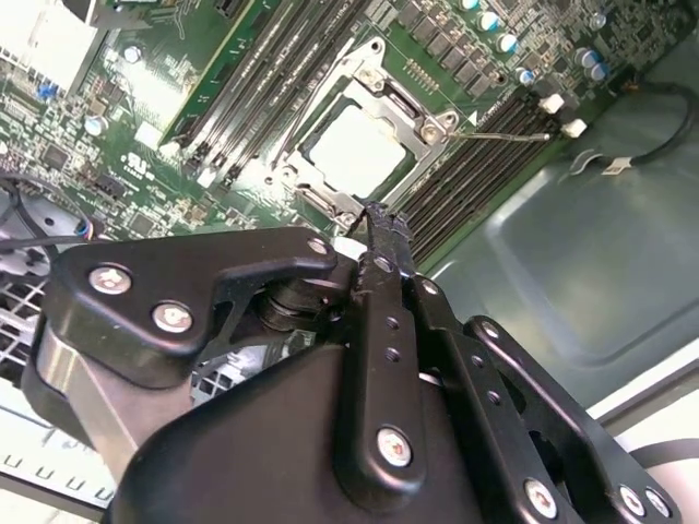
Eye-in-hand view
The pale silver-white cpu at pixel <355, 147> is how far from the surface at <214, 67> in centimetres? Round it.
8 centimeters.
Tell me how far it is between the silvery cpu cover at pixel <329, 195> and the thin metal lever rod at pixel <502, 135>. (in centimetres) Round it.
10 centimeters.
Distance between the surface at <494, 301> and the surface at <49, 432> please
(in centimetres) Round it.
26 centimeters.
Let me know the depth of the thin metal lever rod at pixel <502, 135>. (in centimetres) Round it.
24 centimeters.
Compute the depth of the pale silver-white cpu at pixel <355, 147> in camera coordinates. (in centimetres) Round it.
24 centimeters.
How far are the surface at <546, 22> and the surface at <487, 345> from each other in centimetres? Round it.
19 centimeters.
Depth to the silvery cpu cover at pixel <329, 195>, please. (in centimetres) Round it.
25 centimeters.
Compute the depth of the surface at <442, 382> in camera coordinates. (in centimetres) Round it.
9 centimeters.
